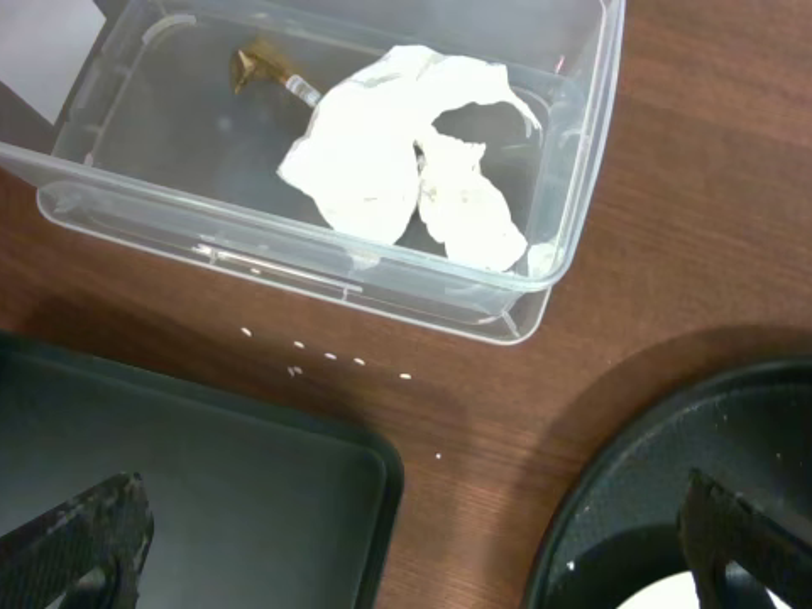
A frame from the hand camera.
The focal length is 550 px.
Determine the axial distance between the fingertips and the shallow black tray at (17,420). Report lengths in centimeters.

approximately 18.4 cm

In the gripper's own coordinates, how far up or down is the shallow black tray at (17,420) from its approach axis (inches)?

down by 5.0 in

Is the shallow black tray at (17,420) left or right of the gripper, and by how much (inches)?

left by 9.2 in

